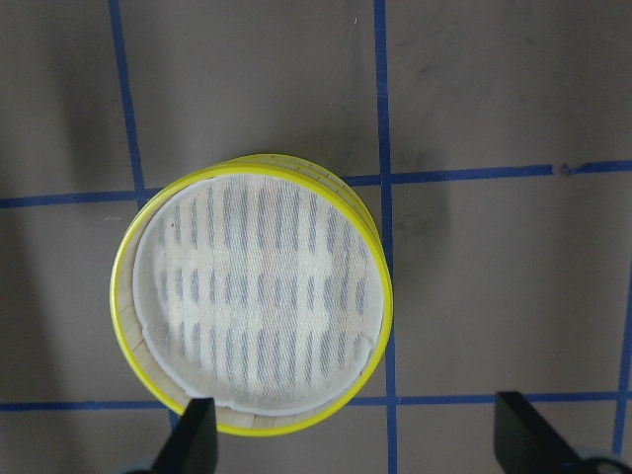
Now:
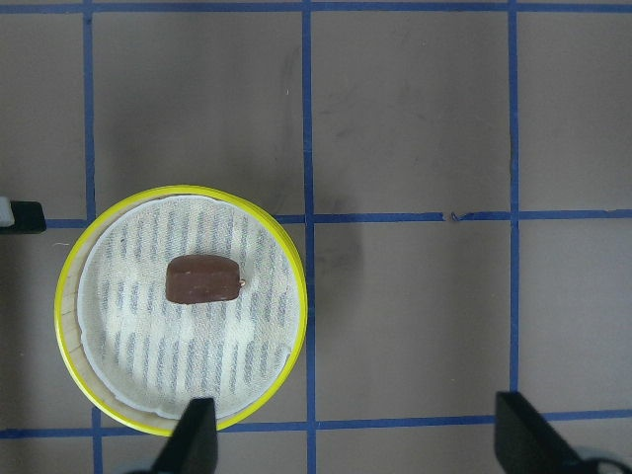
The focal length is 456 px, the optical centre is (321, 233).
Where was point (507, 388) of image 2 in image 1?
[617, 365]
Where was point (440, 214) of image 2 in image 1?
[549, 167]
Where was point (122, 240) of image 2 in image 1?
[174, 225]
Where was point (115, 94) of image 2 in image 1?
[148, 40]
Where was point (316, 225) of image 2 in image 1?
[394, 186]
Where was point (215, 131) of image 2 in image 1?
[269, 78]
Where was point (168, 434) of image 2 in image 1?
[243, 433]
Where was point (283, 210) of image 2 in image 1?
[354, 171]
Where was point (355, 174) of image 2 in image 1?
[442, 121]
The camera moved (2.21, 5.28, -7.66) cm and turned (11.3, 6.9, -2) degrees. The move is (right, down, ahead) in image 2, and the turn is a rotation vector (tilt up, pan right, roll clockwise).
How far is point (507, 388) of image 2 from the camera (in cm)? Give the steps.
Match in image 1: (617, 365)
Lens distortion: small
With the camera's turn undone = (617, 365) rotated by (-11.3, -6.9, 2) degrees = (558, 466)
Shift in y = 466 − 388 = 78 px
Pixels from centre = 466 − 233 = 233 px
Depth = (focal length × move down − pixels from centre × move ahead) / shift = (456 × 5.28 − 233 × (-7.66)) / 78 = (2407.68 − (-1784.78)) / 78 = 4192.46 / 78 = 53.7 cm
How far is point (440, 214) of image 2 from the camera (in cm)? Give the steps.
Match in image 1: (549, 167)
Lens distortion: small
With the camera's turn undone = (549, 167) rotated by (-11.3, -6.9, 2) degrees = (483, 265)
Shift in y = 265 − 214 = 51 px
Pixels from centre = 265 − 233 = 32 px
Depth = (focal length × move down − pixels from centre × move ahead) / shift = (456 × 5.28 − 32 × (-7.66)) / 51 = (2407.68 − (-245.12)) / 51 = 2652.8 / 51 = 52.0 cm
